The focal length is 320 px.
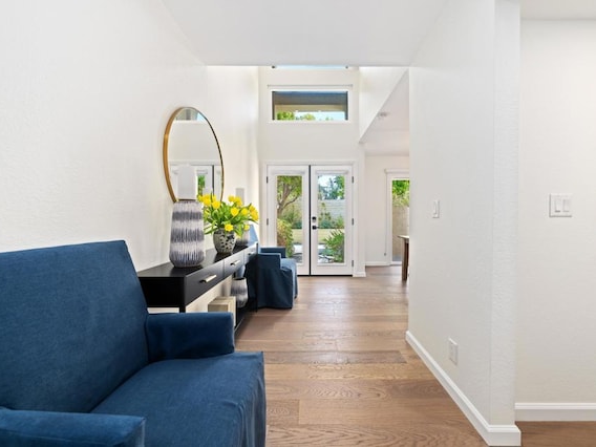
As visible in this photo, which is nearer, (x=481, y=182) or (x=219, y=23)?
(x=481, y=182)

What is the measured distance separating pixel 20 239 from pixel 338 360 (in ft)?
6.85

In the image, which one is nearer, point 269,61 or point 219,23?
point 219,23

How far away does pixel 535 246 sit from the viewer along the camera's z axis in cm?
171

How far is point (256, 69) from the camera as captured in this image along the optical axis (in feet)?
19.1

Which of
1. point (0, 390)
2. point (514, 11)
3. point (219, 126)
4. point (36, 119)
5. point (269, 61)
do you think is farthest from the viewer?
point (219, 126)

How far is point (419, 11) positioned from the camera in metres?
2.10

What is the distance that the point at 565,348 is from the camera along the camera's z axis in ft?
5.60

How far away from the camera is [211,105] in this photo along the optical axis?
10.5 feet

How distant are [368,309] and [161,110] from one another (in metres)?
3.03

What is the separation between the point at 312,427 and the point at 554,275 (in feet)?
5.15

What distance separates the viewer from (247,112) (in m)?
4.92

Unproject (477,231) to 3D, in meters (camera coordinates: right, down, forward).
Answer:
(0.95, 0.04, 1.63)

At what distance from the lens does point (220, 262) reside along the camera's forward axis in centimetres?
227

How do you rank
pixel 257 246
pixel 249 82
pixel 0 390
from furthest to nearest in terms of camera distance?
pixel 249 82 > pixel 257 246 > pixel 0 390

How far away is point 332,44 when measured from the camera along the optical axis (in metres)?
2.55

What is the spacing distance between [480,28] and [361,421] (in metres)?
2.19

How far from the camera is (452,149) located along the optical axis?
193cm

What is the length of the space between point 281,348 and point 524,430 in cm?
170

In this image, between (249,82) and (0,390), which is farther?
(249,82)

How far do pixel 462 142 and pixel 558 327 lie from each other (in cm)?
117

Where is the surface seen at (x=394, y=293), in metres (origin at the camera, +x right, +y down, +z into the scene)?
(1.41, 1.02, 4.58)

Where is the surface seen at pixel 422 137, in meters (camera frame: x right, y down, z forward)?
(0.99, -0.68, 2.47)
